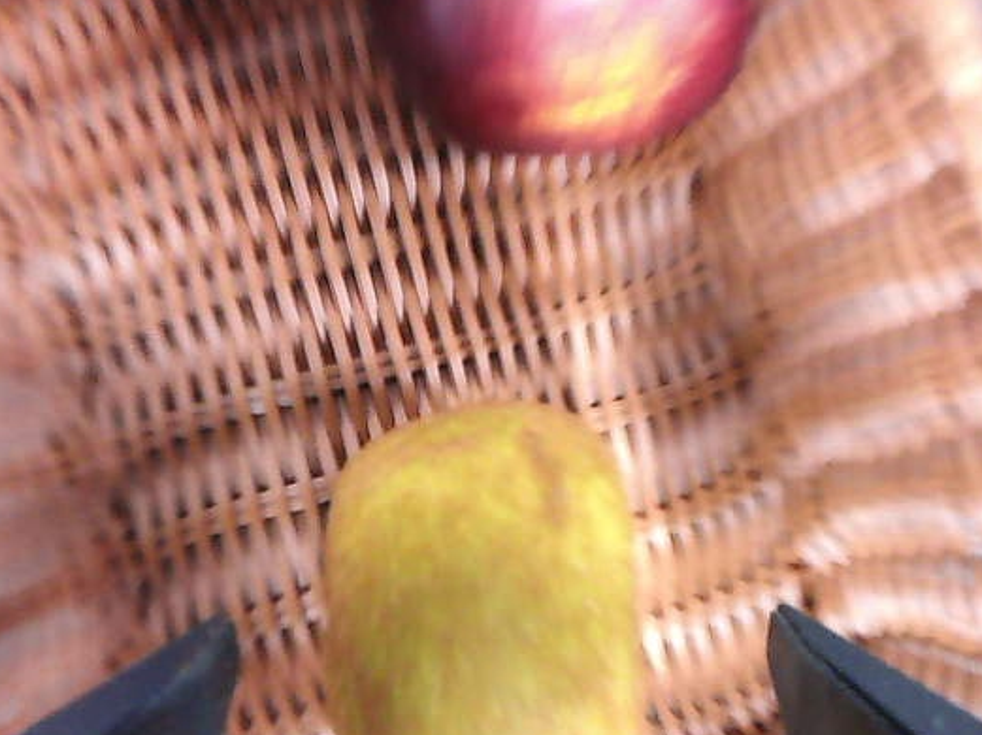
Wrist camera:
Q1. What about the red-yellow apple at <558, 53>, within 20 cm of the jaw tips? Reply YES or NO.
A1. YES

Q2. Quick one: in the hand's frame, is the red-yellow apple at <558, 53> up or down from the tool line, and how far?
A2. 79 mm up

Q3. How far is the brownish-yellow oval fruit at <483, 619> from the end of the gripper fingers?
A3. 5 mm

